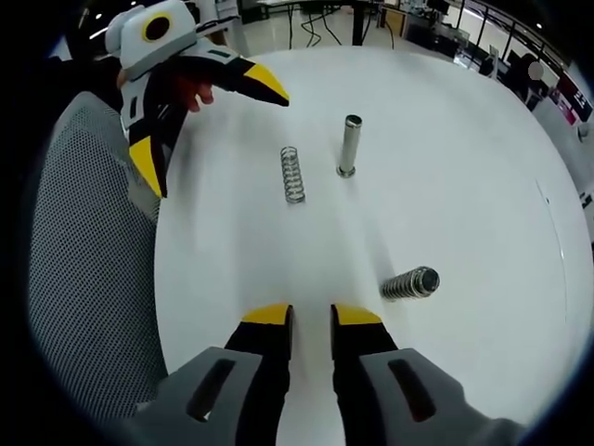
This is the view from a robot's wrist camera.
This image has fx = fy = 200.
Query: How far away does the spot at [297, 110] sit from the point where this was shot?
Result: 0.216m
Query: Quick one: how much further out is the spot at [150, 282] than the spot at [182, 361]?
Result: 0.053m
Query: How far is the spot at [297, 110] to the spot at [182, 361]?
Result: 0.292m
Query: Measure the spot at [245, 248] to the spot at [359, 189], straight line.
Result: 0.107m
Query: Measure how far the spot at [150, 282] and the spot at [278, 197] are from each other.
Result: 0.173m
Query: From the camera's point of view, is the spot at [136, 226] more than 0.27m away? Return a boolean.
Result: false
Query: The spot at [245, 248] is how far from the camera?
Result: 0.149m
